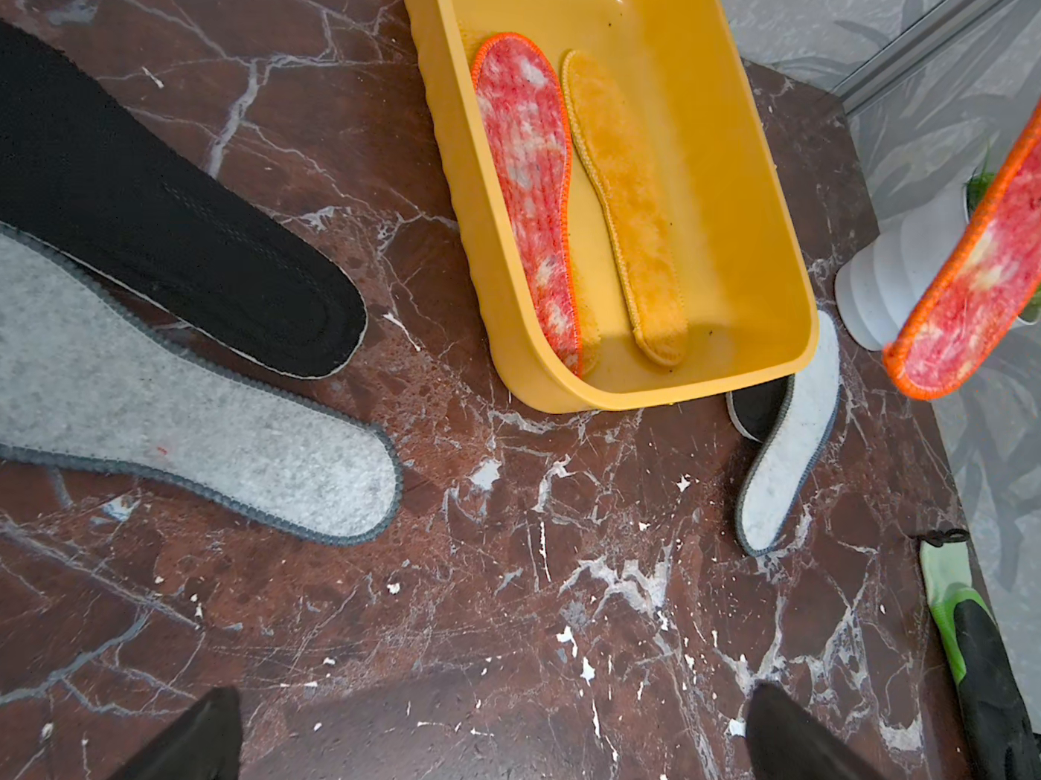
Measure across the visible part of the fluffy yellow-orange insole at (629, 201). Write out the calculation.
Physical span ≈ 23.9 cm
Endpoints: (584, 52), (679, 363)
Span in the image = √((679 − 584)² + (363 − 52)²) = 325 px
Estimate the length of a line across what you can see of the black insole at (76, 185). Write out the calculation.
Physical span ≈ 7.1 cm
Endpoints: (44, 240), (123, 108)
Span in the image = √((123 − 44)² + (240 − 108)²) = 154 px
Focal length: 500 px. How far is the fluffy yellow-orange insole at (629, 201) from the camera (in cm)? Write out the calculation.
Depth = focal length × physical span ÷ span in the image = 500 × 23.9 ÷ 325 = 36.8 cm
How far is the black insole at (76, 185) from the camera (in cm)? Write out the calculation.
Depth = focal length × physical span ÷ span in the image = 500 × 7.1 ÷ 154 = 23.1 cm
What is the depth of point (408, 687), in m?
0.247
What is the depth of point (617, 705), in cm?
29.8
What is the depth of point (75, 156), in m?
0.222
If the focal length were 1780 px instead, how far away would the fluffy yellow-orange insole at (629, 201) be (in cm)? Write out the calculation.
Depth = focal length × physical span ÷ span in the image = 1780 × 23.9 ÷ 325 = 130.9 cm
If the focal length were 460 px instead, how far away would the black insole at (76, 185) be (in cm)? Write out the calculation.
Depth = focal length × physical span ÷ span in the image = 460 × 7.1 ÷ 154 = 21.2 cm
